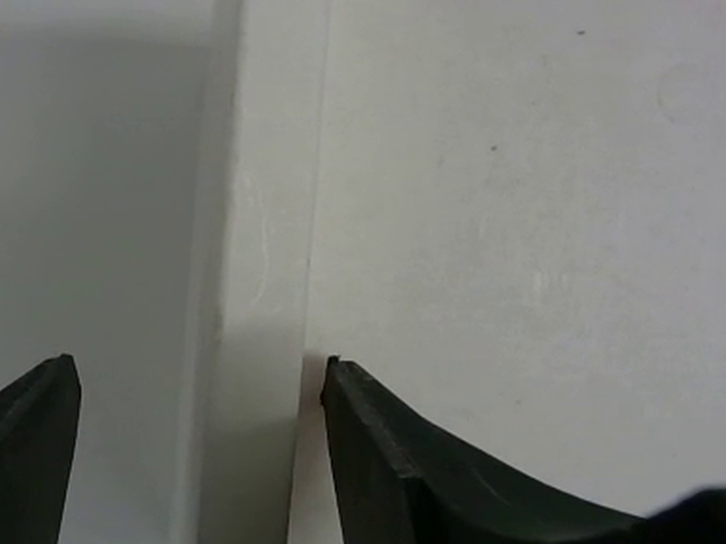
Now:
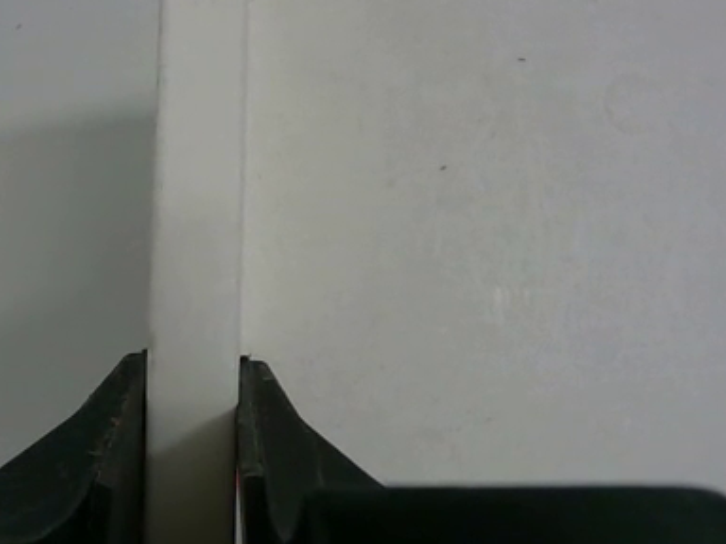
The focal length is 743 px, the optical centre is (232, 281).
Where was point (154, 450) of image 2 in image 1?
on the gripper
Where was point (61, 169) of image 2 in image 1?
[126, 77]
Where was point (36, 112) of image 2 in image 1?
[111, 13]
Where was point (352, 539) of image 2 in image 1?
on the gripper
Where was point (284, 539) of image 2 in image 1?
on the gripper
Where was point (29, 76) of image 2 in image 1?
out of view
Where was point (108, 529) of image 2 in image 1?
on the gripper
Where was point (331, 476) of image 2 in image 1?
on the gripper
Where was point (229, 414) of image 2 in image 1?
on the gripper
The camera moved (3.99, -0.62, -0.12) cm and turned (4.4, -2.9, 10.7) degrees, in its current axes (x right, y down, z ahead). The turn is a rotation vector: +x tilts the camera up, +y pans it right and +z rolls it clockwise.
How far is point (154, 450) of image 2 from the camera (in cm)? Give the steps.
Match in image 1: it moves with the camera, so can't triangulate
Depth ≈ 9.6 cm
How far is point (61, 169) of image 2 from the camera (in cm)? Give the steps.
Match in image 1: (126, 77)
Lens distortion: small
Without the rotation = (126, 77) rotated by (-4.4, 2.9, -10.7) degrees = (136, 157)
Parallax in x = 136 - 61 = 75 px
Pixels from centre = 136 - 232 = -96 px
Depth = (focal length × move right - pixels from centre × move ahead) / parallax = (743 × 3.99 - (-96) × (-0.12)) / 75 = (2964.57 - 11.52) / 75 = 2953.05 / 75 = 39.4 cm
